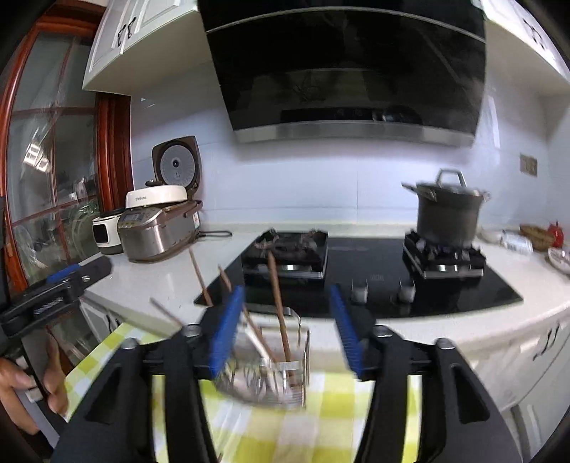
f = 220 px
Could you check which is nearer to the camera, point (421, 103) or the checked cloth located at (314, 424)?
=> The checked cloth located at (314, 424)
Based on this photo, what's the distance between the checked cloth located at (314, 424) and point (372, 249) (inches)? A rough figure will do.
=> About 21 inches
Is it point (190, 276) or point (372, 249) that's farther from the camera?
=> Point (372, 249)
depth of point (219, 237) relative to point (299, 235), how much more
Measure in inches. A rough figure will do.
=> About 9 inches
